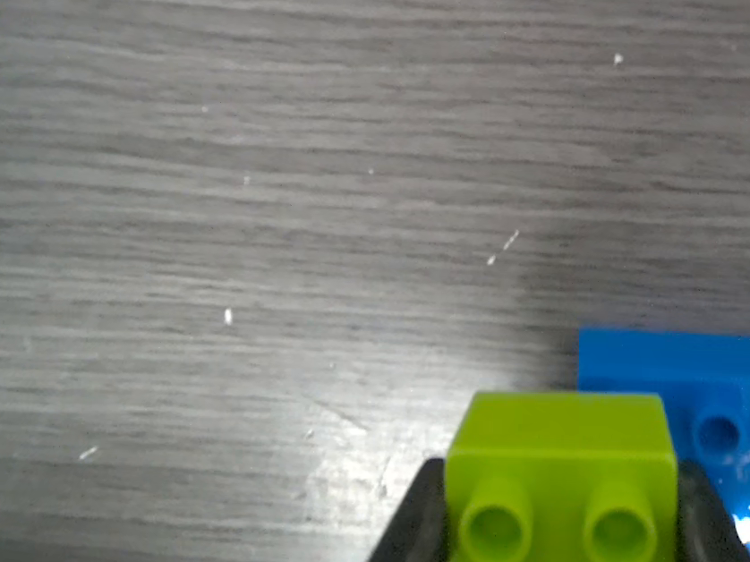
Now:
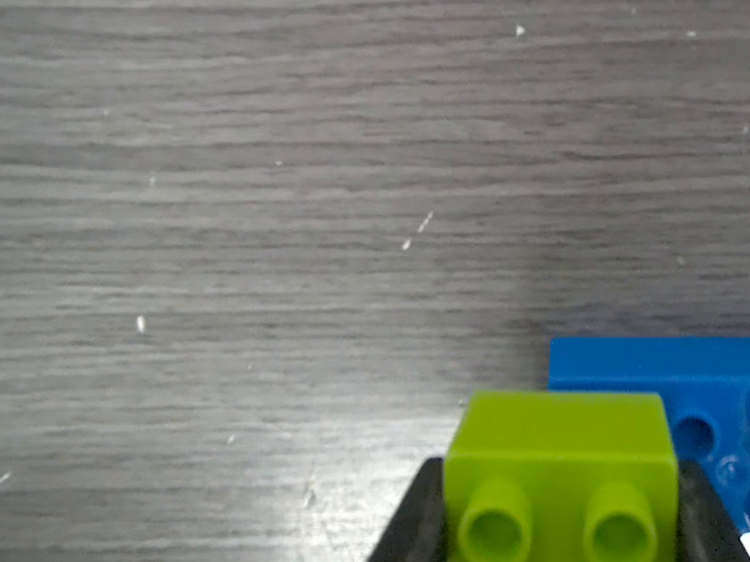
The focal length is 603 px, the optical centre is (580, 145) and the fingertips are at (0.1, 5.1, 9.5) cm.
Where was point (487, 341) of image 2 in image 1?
[563, 359]
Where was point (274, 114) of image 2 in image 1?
[369, 123]
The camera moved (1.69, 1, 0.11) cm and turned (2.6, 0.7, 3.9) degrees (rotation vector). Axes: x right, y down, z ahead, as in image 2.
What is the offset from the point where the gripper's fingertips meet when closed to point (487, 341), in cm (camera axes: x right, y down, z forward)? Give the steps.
In image 1: (563, 359)
Lens distortion: small
With the camera's turn undone = (563, 359) rotated by (-2.6, -0.7, -3.9) degrees = (571, 391)
Disparity in x = 571 - 487 = 84 px
Pixels from centre = 571 - 580 = -9 px
Depth = (focal length × move right - pixels from centre × move ahead) / disparity = (603 × 1.69 - (-9) × 0.11) / 84 = (1019.07 - (-0.99)) / 84 = 1020.06 / 84 = 12.1 cm
Right of the camera ≈ -1.9 cm
Down from the camera ≈ 3.7 cm
From the fingertips = (right, down, depth) - fingertips = (-1.9, 3.7, 12.1) - (0.1, 5.1, 9.5) = (-2.0, -1.4, 2.6) cm
Would the fingertips close on that exact spot? no
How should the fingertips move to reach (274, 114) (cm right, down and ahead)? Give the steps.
In image 1: (369, 123)
Lens distortion: small
With the camera's turn undone = (369, 123) rotated by (-2.6, -0.7, -3.9) degrees = (361, 165)
Disparity in x = 361 - 274 = 87 px
Pixels from centre = 361 - 580 = -219 px
Depth = (focal length × move right - pixels from centre × move ahead) / disparity = (603 × 1.69 - (-219) × 0.11) / 87 = (1019.07 - (-24.09)) / 87 = 1043.16 / 87 = 12.0 cm
Right of the camera = (x - centre x) × depth / focal length = (274 - 580) × 12.0 / 603 = -6.1 cm
Down from the camera = (y - centre y) × depth / focal length = (114 - 145) × 12.0 / 603 = -0.6 cm
From the fingertips = (right, down, depth) - fingertips = (-6.1, -0.6, 12.0) - (0.1, 5.1, 9.5) = (-6.2, -5.7, 2.5) cm
Would the fingertips close on that exact spot? no
